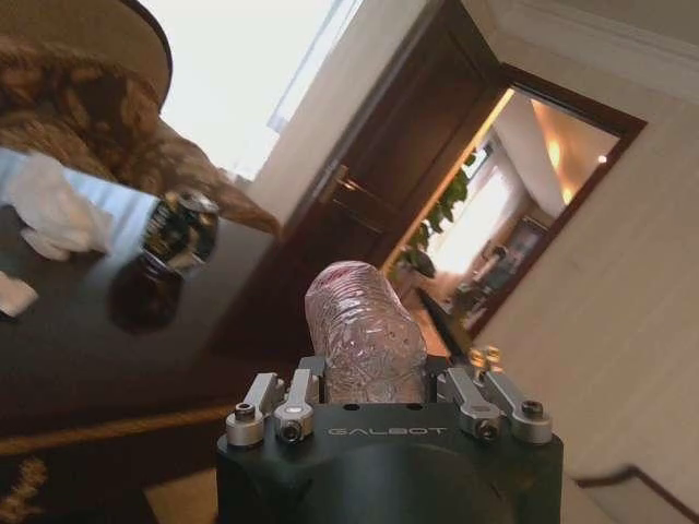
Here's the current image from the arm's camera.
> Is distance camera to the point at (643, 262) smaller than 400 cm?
Yes.
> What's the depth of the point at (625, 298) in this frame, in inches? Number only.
82.0
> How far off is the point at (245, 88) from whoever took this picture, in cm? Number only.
277.9
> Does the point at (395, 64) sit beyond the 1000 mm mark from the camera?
Yes.
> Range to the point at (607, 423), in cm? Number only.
204.3
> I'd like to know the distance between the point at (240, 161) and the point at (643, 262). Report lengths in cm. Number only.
251.8
